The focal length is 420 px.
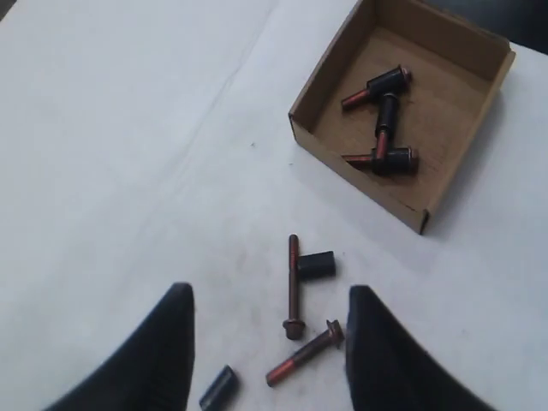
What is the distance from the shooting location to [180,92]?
456mm

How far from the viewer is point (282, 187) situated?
385mm

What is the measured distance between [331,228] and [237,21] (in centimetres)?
26.2

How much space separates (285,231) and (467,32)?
22.6cm

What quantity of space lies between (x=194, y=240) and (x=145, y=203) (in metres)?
0.068

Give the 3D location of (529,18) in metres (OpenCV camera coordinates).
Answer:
(0.220, -0.148, 0.378)

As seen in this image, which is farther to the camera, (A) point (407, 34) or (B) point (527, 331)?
(A) point (407, 34)

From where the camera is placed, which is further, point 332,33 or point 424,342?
point 332,33

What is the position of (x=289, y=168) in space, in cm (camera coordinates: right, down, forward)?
(0.9, -1.6, 38.9)

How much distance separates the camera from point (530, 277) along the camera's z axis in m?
0.305

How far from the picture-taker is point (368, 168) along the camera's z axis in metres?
0.370

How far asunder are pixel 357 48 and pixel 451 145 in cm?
13.5

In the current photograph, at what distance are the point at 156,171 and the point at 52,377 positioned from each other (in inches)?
8.10

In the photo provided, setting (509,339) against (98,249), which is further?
(98,249)

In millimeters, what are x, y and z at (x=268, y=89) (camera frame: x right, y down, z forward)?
(-12, -97, 429)

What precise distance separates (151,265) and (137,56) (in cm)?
24.7

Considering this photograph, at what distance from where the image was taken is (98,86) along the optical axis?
486 millimetres

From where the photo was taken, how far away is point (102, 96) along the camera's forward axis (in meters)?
0.480

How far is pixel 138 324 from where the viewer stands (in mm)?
375

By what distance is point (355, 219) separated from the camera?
354 millimetres

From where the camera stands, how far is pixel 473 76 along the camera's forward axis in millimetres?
373
